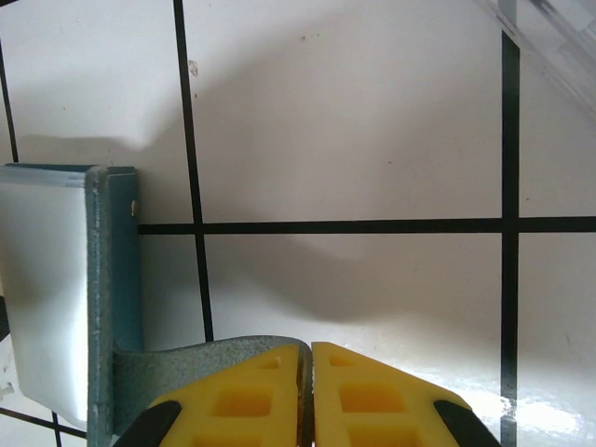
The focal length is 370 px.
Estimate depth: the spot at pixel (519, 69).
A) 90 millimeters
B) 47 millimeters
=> A)
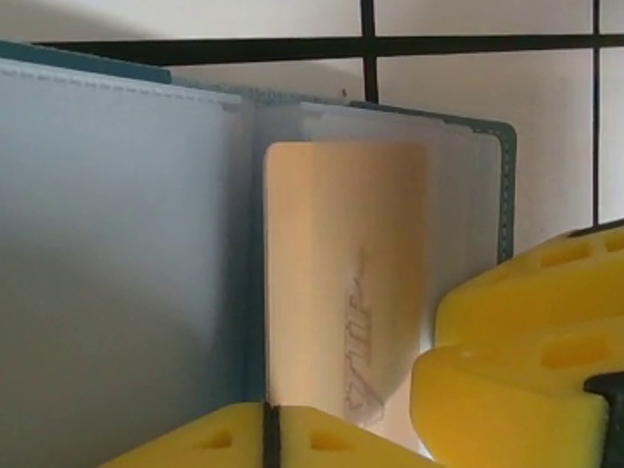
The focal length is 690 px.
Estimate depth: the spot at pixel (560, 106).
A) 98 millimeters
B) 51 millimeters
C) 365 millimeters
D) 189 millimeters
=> D)
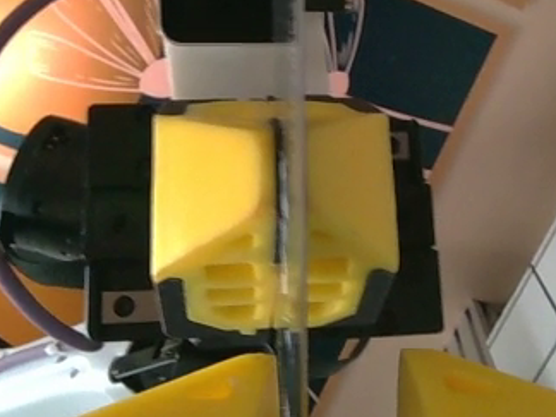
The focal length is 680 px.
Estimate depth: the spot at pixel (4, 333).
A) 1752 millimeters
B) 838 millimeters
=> B)
